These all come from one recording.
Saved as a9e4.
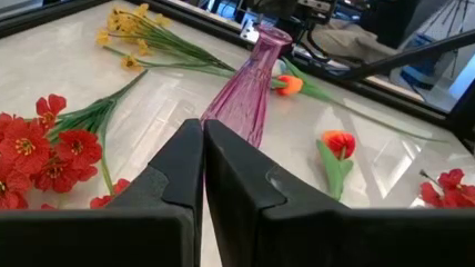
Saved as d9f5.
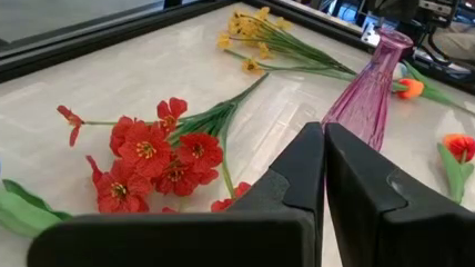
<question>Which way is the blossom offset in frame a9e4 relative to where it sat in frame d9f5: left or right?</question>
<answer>Left.</answer>
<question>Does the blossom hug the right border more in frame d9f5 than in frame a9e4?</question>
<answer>Yes.</answer>
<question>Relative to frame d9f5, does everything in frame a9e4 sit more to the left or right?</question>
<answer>Left.</answer>
